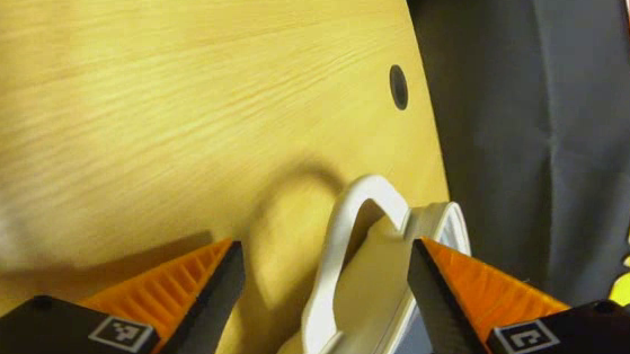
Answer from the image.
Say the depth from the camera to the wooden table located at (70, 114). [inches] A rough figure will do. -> 4
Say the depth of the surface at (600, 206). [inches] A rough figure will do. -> 17
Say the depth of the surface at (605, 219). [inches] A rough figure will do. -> 18
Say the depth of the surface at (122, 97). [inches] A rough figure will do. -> 4
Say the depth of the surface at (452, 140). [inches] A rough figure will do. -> 20
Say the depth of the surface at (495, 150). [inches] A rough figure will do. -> 19
